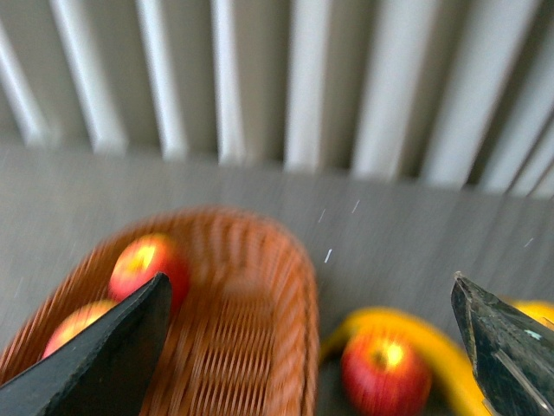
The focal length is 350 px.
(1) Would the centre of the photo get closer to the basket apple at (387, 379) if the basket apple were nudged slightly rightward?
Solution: no
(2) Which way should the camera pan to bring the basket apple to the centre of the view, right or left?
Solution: right
